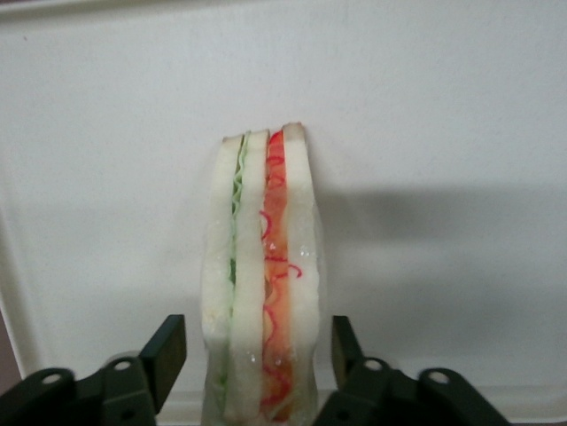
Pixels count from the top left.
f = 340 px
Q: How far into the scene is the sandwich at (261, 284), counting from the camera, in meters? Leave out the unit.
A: 0.133
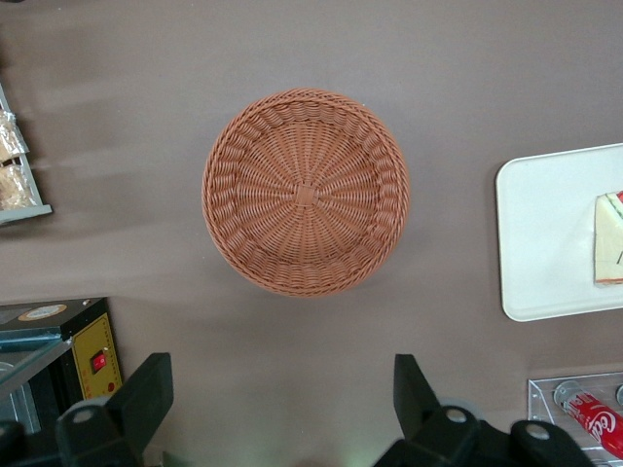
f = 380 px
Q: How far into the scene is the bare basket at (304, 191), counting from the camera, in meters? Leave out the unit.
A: 0.571
